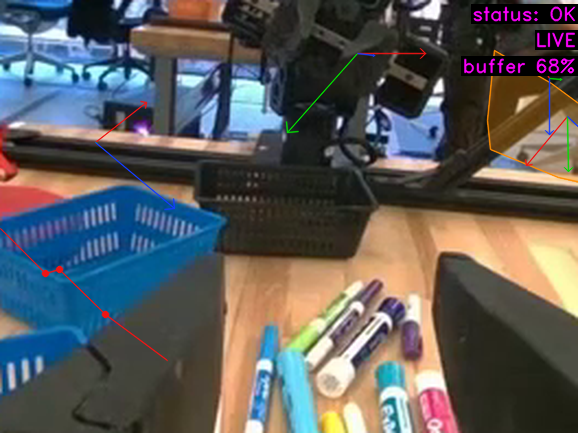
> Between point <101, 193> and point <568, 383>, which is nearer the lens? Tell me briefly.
Point <568, 383>, it seems.
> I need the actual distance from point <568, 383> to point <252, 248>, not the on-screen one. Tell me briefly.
Somewhere around 54.5 cm.
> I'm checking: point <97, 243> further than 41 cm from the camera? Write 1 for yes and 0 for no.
1
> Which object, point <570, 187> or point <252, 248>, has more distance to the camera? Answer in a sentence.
That's point <570, 187>.
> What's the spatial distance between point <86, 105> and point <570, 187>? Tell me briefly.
approx 315.2 cm
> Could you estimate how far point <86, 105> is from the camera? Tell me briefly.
Close to 360.8 cm.
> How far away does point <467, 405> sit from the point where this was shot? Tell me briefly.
Roughly 9.5 cm.
